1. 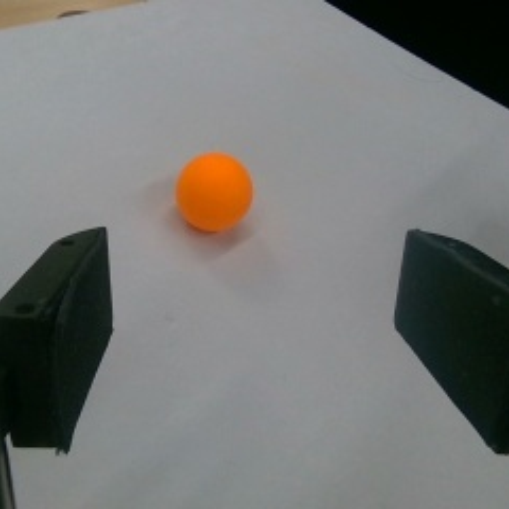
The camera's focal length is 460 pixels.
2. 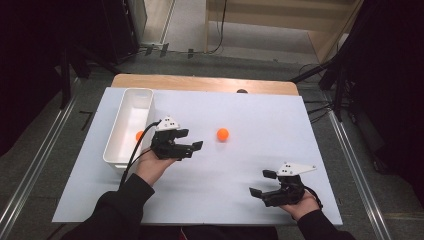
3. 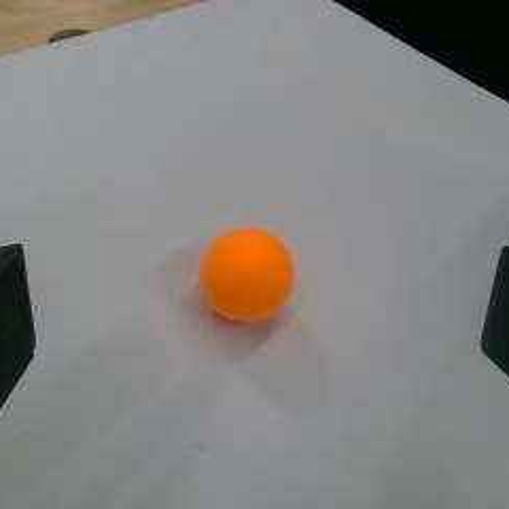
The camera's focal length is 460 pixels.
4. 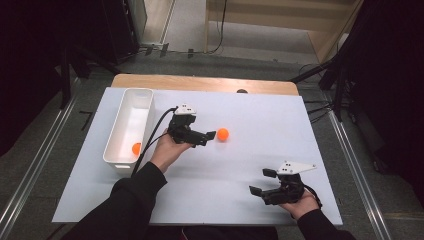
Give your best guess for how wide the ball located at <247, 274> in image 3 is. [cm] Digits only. 3.9
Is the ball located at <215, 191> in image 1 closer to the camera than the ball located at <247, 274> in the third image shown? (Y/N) N
